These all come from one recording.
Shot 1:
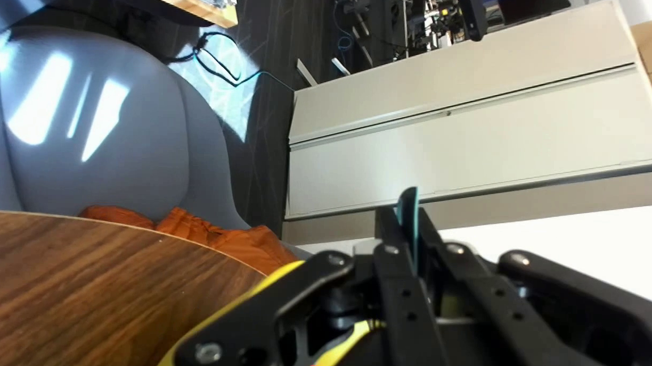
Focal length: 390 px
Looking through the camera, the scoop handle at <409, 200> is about 0.5 ft away.
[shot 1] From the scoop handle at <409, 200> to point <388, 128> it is 7.0 ft.
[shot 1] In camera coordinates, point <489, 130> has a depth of 6.6 ft.
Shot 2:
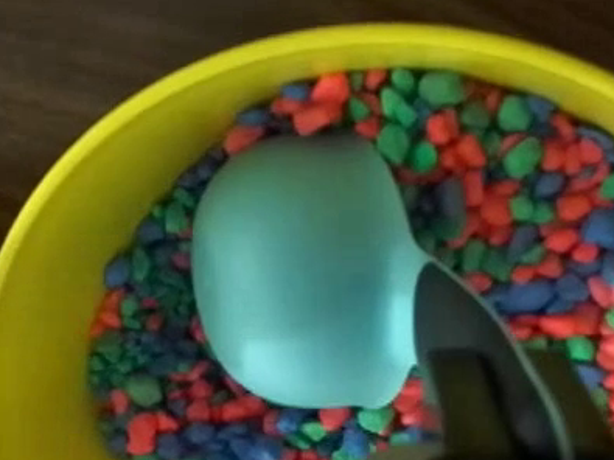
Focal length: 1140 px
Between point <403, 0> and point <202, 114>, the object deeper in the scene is point <403, 0>.
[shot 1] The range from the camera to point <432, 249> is 0.4 ft.
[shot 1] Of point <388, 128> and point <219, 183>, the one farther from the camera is point <388, 128>.
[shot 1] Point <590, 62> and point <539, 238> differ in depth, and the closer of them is point <539, 238>.
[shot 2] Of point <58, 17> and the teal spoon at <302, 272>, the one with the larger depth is point <58, 17>.
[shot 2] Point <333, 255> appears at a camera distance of 0.7 ft.
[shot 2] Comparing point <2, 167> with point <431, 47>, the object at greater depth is point <2, 167>.
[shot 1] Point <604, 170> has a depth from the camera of 5.6 ft.
